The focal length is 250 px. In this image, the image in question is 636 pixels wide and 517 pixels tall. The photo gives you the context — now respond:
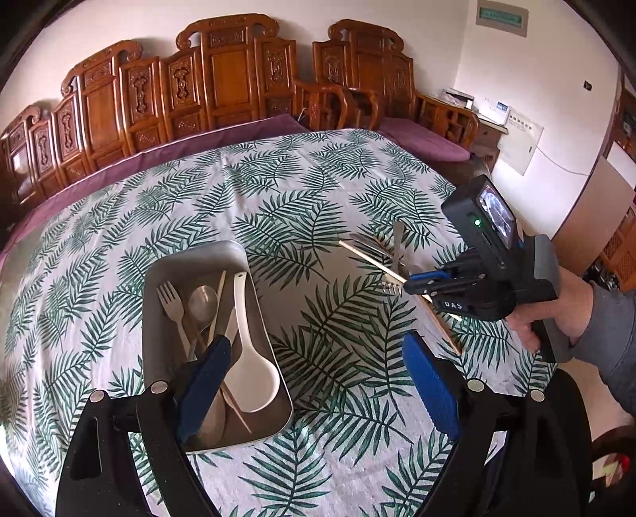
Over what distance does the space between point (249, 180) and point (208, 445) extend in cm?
44.5

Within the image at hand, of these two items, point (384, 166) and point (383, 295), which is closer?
point (383, 295)

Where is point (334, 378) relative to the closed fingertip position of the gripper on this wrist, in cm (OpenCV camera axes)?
(1.7, 7.2, 9.7)

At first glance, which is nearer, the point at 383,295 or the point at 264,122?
the point at 383,295

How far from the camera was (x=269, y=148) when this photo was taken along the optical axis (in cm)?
56.2

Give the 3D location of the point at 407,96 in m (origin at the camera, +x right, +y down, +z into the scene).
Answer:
(0.589, -1.145, 1.233)

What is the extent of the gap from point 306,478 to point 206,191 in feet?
1.562

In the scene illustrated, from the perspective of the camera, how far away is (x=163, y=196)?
1.354ft

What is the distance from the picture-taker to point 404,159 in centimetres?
57.6

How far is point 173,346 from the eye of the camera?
229 millimetres

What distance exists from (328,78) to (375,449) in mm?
1509

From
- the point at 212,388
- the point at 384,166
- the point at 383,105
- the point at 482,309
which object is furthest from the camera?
the point at 383,105

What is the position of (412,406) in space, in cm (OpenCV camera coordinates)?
(9.7, 13.8, 20.8)

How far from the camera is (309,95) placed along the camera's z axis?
36.08 inches

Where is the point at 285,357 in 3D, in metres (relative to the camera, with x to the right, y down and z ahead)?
(-0.033, 0.088, 0.238)

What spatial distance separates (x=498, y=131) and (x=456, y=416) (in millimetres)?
1908

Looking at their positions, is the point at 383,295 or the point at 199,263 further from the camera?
the point at 383,295

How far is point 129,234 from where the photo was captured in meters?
0.340

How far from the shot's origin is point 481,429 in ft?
0.166

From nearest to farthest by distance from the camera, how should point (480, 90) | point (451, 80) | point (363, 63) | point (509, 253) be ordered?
point (509, 253) → point (363, 63) → point (480, 90) → point (451, 80)

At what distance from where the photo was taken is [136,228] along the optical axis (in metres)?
0.351

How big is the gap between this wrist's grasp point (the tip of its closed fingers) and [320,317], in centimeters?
14.2

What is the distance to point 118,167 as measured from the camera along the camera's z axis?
30.39 inches

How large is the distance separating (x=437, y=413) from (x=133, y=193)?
0.633m

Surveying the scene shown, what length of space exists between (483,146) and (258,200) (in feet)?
5.268

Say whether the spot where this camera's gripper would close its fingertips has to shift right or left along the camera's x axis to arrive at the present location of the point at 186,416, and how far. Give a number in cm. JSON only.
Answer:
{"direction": "left", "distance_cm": 4.5}

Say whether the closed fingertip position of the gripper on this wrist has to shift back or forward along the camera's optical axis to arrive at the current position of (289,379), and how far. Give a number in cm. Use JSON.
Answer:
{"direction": "forward", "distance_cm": 9.3}
